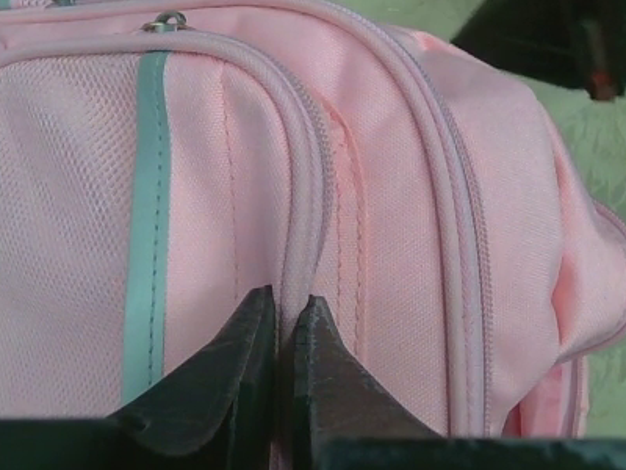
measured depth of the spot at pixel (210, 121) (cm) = 15.0
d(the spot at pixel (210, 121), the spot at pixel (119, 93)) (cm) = 2.4
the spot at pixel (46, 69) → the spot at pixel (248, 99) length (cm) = 5.4
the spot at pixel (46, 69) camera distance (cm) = 15.5
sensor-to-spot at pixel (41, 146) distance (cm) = 15.5
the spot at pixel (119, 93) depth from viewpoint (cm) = 15.1
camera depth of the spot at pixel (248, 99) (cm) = 14.8
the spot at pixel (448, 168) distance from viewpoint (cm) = 15.2
